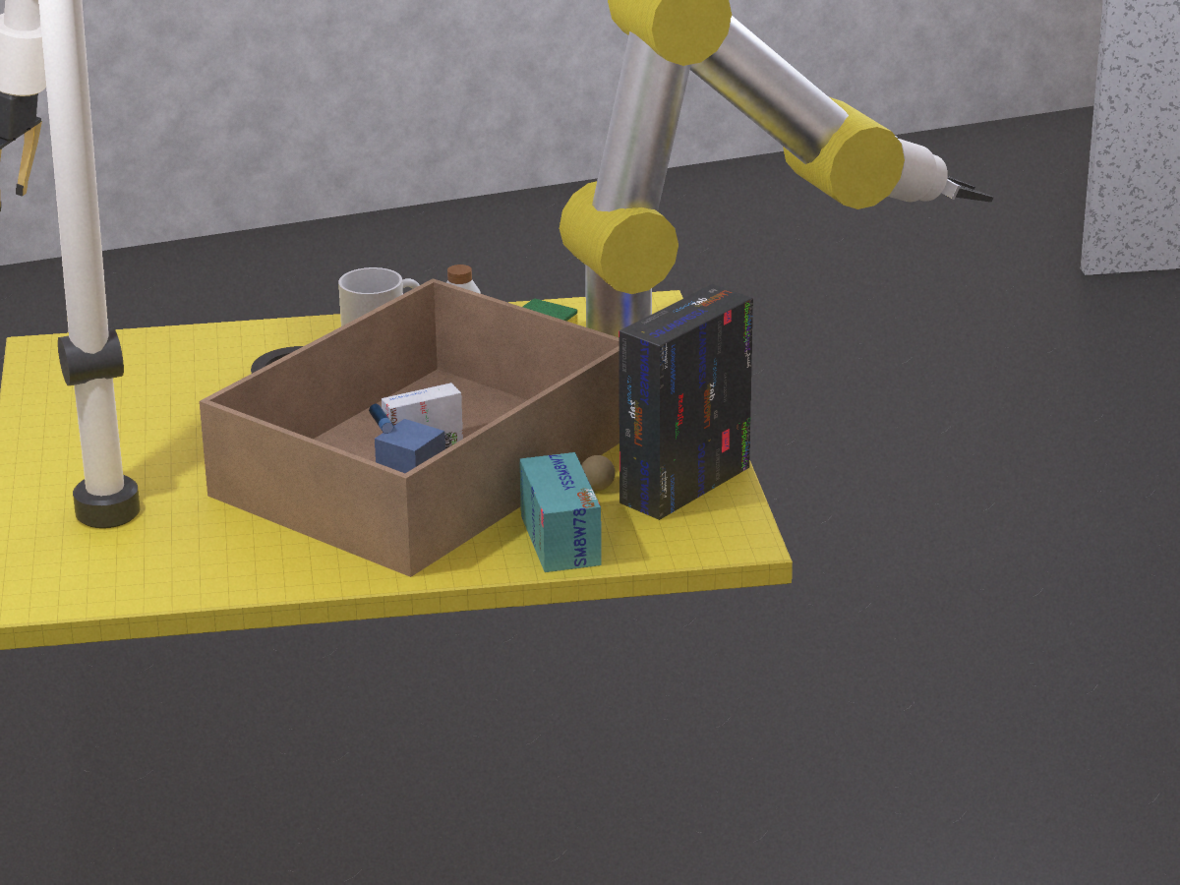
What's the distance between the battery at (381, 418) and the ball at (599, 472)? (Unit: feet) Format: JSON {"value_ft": 0.8}
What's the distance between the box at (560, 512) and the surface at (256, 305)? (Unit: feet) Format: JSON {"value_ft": 9.4}
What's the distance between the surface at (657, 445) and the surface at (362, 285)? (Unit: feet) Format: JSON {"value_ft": 1.9}
